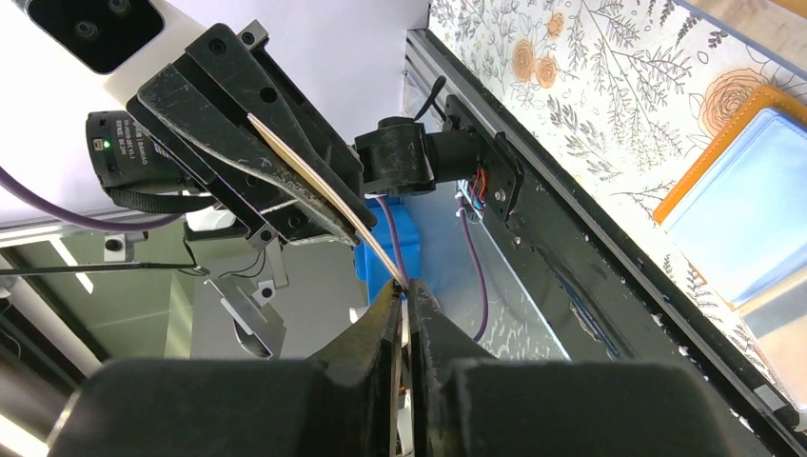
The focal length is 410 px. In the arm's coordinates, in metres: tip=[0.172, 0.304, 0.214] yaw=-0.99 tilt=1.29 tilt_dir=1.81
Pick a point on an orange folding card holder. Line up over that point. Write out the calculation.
Orange folding card holder: pixel (769, 97)
Going straight down, the gripper lands at: (798, 206)
Gap right in the image ~ -0.034 m
Gap up in the image ~ 0.044 m
Image right, in the arm's axes = (cos(yaw), sin(yaw)) = (cos(-0.99), sin(-0.99)) = (0.549, -0.836)
Image up, in the arm's axes = (-sin(yaw), cos(yaw)) = (0.836, 0.549)
Move = gap right * image right + gap up * image up = -0.034 * (0.549, -0.836) + 0.044 * (0.836, 0.549) = (0.018, 0.053) m
Target = tip + move = (0.172, 0.304) + (0.018, 0.053) = (0.190, 0.357) m
Distance to move = sqrt(0.018**2 + 0.053**2) = 0.056 m
Lined up before the move (within 0.02 m)? 0.056 >= 0.02, so no
